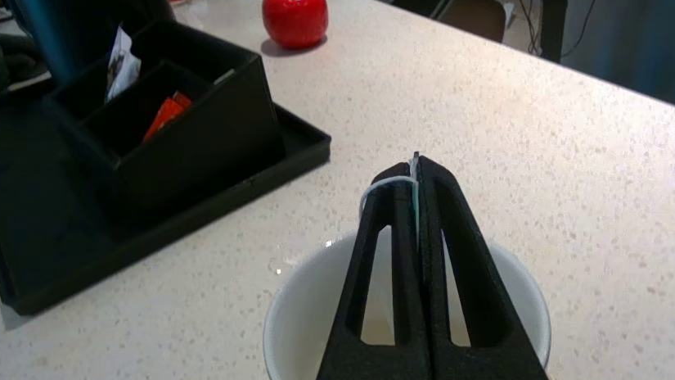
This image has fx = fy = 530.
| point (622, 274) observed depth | 29 cm |
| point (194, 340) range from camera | 30 cm |
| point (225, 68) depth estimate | 41 cm |
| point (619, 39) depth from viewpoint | 155 cm |
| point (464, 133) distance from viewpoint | 42 cm |
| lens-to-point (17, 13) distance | 52 cm |
